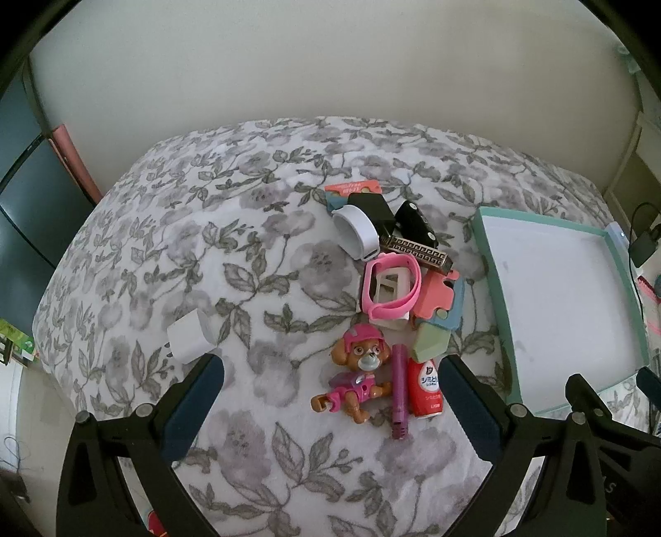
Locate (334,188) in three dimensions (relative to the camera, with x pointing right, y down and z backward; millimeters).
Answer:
(6, -120, -304)

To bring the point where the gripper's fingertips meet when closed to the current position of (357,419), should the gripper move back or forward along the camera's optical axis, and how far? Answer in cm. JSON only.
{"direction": "forward", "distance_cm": 3.7}

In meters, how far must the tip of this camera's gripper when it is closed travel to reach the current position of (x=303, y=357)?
0.100

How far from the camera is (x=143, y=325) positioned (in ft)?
0.836

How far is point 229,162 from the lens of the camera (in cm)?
41.6

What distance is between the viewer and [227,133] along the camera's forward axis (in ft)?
1.651

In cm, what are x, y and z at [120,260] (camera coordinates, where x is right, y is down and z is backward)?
(-35.8, -4.1, -32.4)

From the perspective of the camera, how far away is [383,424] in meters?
0.185

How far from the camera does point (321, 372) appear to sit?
0.701 ft

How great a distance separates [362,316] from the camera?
23.7 cm

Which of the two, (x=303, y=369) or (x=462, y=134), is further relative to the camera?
(x=462, y=134)

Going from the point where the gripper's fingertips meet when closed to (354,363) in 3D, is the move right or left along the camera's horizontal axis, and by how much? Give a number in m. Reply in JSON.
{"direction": "right", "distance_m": 0.020}

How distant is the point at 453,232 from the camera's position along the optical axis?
0.904 ft

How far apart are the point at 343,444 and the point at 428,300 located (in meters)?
0.142

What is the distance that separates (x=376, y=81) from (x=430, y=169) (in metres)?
0.274

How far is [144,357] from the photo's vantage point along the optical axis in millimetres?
233

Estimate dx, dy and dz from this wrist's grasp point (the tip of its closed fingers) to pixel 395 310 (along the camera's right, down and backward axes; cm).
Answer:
(5.1, -1.5, -6.0)

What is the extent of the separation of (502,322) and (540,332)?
0.209ft

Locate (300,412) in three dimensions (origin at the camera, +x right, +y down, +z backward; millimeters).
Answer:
(-25, 109, -197)

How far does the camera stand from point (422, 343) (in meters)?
0.188

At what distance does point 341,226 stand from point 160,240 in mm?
281

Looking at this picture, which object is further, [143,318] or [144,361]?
[143,318]

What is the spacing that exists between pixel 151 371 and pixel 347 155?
412 millimetres

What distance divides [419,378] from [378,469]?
0.084 metres

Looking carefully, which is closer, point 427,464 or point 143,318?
point 427,464

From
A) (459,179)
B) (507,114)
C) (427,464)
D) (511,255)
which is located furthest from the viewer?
(507,114)

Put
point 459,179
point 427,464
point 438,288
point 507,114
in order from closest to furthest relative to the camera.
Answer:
point 427,464 → point 438,288 → point 459,179 → point 507,114
